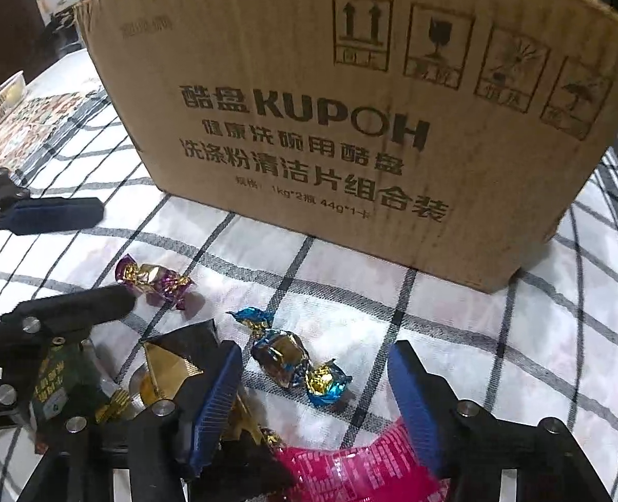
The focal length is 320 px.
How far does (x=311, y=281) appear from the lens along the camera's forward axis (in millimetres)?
170

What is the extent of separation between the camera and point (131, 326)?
16.0 cm

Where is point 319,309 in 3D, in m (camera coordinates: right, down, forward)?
(0.005, 0.030, 0.160)

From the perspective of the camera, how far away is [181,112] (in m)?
0.131

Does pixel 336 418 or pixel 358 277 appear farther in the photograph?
pixel 358 277

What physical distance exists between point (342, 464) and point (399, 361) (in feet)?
0.146

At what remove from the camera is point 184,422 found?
0.070 metres

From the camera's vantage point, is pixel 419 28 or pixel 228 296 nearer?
pixel 419 28

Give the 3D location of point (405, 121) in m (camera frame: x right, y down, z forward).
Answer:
(0.031, -0.042, 0.094)

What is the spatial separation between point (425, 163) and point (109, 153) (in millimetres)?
296

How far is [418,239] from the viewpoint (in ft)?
0.469

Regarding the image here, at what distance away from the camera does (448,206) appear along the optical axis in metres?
0.116

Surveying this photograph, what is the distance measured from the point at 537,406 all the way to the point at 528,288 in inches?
2.77

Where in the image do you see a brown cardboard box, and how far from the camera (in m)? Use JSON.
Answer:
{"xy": [362, 103], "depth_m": 0.095}

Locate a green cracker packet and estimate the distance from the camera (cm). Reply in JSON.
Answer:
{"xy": [64, 386], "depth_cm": 11.4}

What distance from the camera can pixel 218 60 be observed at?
0.324ft

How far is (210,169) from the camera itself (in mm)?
164

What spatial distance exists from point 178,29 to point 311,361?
0.156 meters

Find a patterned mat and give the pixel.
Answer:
(38, 119)

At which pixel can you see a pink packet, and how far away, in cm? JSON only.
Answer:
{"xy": [356, 483], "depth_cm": 8.9}

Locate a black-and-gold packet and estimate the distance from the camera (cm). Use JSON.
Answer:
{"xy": [187, 360], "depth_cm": 12.8}

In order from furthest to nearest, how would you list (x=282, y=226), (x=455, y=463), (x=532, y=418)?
(x=282, y=226)
(x=532, y=418)
(x=455, y=463)
